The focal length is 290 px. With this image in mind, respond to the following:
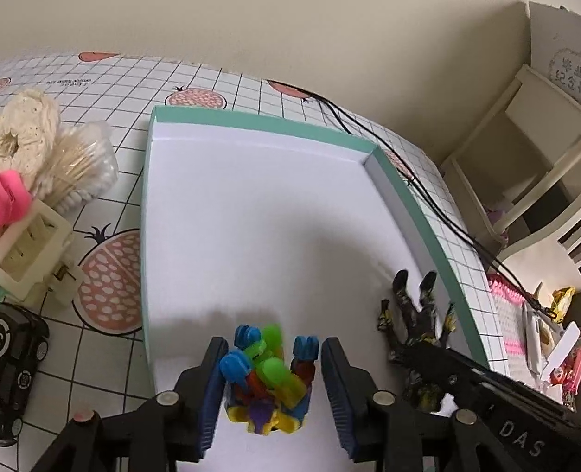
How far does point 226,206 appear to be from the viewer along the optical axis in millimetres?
192

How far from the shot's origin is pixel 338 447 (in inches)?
4.82

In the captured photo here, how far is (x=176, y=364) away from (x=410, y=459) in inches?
4.40

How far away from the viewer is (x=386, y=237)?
0.806ft

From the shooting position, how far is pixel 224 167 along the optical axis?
215 millimetres

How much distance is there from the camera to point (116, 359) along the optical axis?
0.110 meters

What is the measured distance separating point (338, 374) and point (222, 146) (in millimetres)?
201

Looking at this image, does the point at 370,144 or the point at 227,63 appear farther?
the point at 227,63

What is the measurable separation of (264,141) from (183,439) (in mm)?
238

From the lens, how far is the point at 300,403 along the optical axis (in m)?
0.092

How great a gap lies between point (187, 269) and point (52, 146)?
0.113m

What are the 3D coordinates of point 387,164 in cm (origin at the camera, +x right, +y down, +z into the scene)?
(10.1, -7.6, 28.1)

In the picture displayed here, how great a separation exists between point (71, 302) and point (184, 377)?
0.289 feet

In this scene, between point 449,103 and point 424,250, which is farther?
point 449,103

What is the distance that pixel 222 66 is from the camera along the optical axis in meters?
0.347

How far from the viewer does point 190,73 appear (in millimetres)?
309

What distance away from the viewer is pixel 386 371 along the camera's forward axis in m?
0.163

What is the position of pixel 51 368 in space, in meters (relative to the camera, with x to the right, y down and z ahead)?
(-0.117, 0.060, 0.090)

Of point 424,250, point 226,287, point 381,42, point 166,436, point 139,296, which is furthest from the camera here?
point 381,42

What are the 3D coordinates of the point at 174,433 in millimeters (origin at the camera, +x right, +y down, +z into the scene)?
(-31, 52, 58)

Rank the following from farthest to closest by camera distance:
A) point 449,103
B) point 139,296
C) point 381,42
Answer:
point 449,103
point 381,42
point 139,296

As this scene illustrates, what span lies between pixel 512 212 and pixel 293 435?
43.1cm

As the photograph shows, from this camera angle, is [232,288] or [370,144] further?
[370,144]
